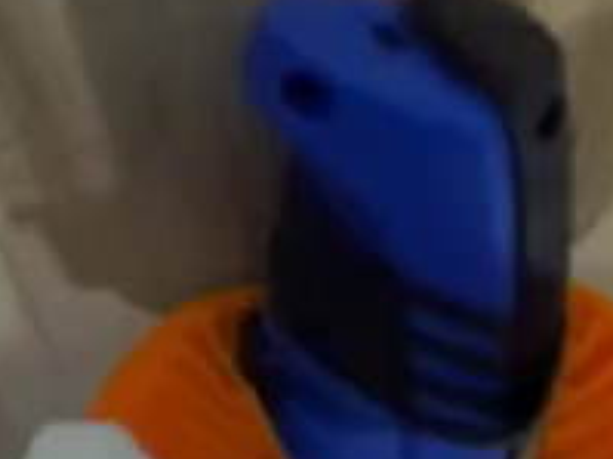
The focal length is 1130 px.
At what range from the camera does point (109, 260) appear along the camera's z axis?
197mm

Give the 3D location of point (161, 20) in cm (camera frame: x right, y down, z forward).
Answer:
(-2.1, -3.1, 16.9)

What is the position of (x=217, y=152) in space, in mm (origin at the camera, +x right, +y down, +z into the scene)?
(-14, -13, 186)

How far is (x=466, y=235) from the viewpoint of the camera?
0.515 feet

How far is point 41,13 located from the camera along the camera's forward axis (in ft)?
0.542

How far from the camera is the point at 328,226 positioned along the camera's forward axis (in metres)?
0.167

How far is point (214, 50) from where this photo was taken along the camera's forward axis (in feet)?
0.572

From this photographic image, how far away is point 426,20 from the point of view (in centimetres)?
16.1

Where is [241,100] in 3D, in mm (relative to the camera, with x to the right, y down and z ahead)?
(-10, -21, 181)

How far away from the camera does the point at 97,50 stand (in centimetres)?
17.1

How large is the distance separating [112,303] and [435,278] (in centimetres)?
6.8

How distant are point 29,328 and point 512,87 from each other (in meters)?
0.101

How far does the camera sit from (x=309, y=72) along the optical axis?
0.163 metres

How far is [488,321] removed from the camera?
0.533 ft
